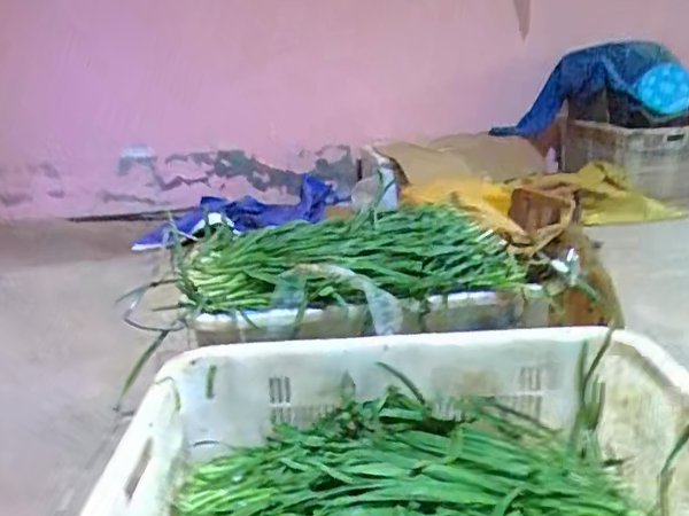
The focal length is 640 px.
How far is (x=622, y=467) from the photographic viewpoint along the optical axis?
0.931 m

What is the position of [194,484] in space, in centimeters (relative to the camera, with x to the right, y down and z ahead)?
(-21.5, 32.6, 91.7)

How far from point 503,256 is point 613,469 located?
0.401 meters

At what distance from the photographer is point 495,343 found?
0.943 metres

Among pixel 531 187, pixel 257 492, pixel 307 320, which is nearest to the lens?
pixel 257 492

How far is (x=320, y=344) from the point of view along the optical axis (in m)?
0.957

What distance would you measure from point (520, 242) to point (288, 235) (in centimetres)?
45.4

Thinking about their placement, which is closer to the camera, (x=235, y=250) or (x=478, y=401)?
(x=478, y=401)

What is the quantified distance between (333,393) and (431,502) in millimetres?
260

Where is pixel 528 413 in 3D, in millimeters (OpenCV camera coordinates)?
(280, 236, 968)

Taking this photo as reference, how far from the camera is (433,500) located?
0.761 metres

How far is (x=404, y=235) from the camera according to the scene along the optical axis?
1226 millimetres

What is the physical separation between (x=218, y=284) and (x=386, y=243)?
1.042 ft

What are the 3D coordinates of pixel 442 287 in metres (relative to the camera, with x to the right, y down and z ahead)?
(0.168, 0.050, 1.091)

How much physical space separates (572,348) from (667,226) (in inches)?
75.20

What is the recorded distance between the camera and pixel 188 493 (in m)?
0.904

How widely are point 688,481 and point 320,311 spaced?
57.9cm

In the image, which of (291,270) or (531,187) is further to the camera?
(531,187)

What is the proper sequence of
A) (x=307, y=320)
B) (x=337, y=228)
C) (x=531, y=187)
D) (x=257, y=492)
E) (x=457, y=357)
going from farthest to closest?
(x=531, y=187) → (x=337, y=228) → (x=307, y=320) → (x=457, y=357) → (x=257, y=492)

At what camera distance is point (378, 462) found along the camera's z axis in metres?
0.810

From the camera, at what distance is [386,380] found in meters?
0.965

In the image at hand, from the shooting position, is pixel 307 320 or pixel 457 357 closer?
pixel 457 357

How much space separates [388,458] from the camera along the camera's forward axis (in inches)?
32.13
